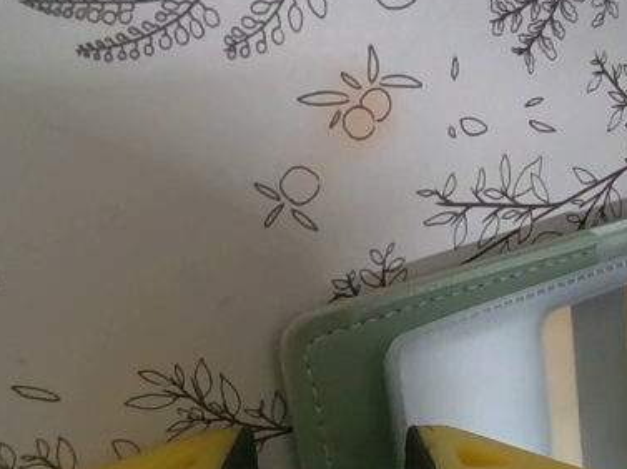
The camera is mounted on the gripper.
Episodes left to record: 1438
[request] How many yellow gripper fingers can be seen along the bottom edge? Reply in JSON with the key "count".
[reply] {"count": 2}
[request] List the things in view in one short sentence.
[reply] A green stitched object with a pale inner panel, a surface printed with plants, and the yellow and black tips of a gripper.
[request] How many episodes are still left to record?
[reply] 1438 episodes
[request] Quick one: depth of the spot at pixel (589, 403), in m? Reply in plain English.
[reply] Around 0.113 m.
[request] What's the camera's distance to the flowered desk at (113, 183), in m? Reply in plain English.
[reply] The camera is 0.082 m from the flowered desk at (113, 183).
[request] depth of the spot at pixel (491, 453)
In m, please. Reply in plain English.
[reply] It's roughly 0.079 m from the lens.
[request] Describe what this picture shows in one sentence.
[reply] A gripper with yellow fingers is above a white surface with dark line drawings of leaves and berries, where a green item with stitched edges lies at the lower right.
